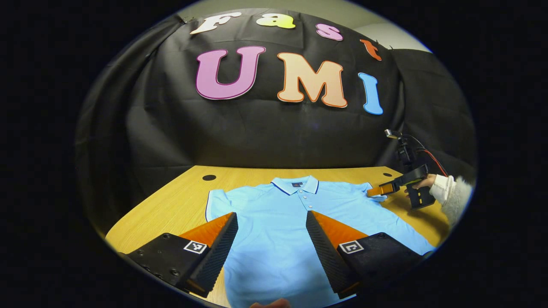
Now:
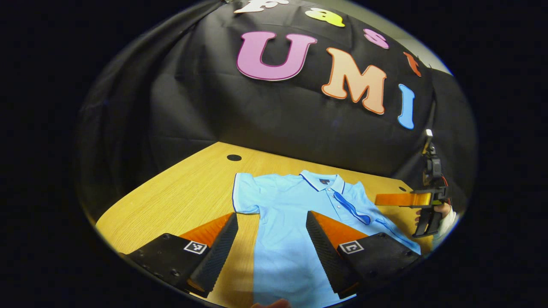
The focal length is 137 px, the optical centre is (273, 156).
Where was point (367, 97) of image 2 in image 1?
[326, 94]
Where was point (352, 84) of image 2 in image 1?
[307, 85]
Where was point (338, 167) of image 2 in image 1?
[314, 168]
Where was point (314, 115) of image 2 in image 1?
[276, 123]
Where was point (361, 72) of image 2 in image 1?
[315, 71]
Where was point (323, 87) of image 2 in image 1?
[279, 94]
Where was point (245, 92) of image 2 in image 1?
[208, 114]
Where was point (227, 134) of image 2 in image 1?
[202, 156]
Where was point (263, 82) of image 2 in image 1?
[222, 101]
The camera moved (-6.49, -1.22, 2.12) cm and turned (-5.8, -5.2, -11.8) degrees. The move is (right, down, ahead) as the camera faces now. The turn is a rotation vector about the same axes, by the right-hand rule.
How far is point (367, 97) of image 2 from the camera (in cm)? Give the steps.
Same point in image 1: (326, 94)
Lens distortion: too large to triangulate
Estimated depth: about 42.2 cm
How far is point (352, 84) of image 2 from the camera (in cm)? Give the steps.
Same point in image 1: (307, 85)
Lens distortion: too large to triangulate
Estimated depth: about 41.1 cm
